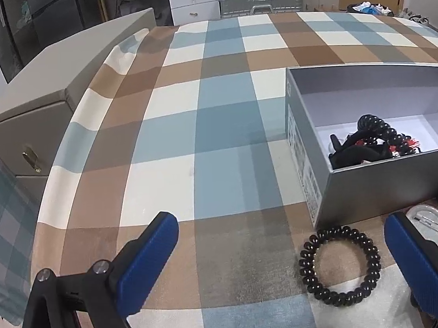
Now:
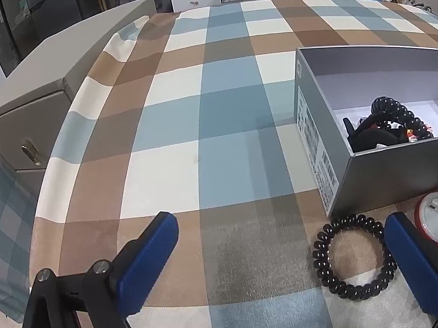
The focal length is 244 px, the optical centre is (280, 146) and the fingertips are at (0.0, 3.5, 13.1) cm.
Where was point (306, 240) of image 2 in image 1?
[293, 249]
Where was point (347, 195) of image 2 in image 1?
[330, 209]
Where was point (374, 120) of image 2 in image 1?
[360, 136]
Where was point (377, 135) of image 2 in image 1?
[361, 151]
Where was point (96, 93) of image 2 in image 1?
[97, 104]
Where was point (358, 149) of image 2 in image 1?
[340, 165]
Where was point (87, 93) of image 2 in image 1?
[88, 104]
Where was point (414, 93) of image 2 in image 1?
[403, 108]
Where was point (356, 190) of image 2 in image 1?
[340, 204]
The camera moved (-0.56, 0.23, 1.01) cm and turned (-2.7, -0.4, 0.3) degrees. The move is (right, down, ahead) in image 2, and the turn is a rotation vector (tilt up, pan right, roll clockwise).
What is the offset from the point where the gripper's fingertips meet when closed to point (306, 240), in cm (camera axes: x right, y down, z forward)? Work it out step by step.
Same point in image 1: (293, 249)
Lens distortion: small
Without the rotation = (293, 249) rotated by (2.7, 0.4, -0.3) degrees = (295, 236)
Disparity in x = 295 - 306 = -11 px
Pixels from centre = 295 - 280 = 15 px
Depth = (focal length * move right - pixels from centre * move ahead) / disparity = (244 * (-0.56) - 15 * 1.01) / (-11) = (-136.64 - 15.15) / (-11) = -151.79 / (-11) = 13.8 cm
Right of the camera ~ 1.5 cm
Down from the camera ~ 5.6 cm
Offset = (right, down, depth) - fingertips = (1.5, 5.6, 13.8) - (0.0, 3.5, 13.1) = (1.5, 2.1, 0.7) cm
Between the fingers? no
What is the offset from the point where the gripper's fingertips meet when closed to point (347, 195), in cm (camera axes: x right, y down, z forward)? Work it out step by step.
Same point in image 1: (330, 209)
Lens distortion: small
Without the rotation = (330, 209) rotated by (2.7, 0.4, -0.3) degrees = (332, 197)
Disparity in x = 332 - 347 = -15 px
Pixels from centre = 332 - 280 = 52 px
Depth = (focal length * move right - pixels from centre * move ahead) / disparity = (244 * (-0.56) - 52 * 1.01) / (-15) = (-136.64 - 52.52) / (-15) = -189.16 / (-15) = 12.6 cm
Right of the camera ~ 3.6 cm
Down from the camera ~ 2.7 cm
Offset = (right, down, depth) - fingertips = (3.6, 2.7, 12.6) - (0.0, 3.5, 13.1) = (3.6, -0.8, -0.5) cm
Between the fingers? maybe
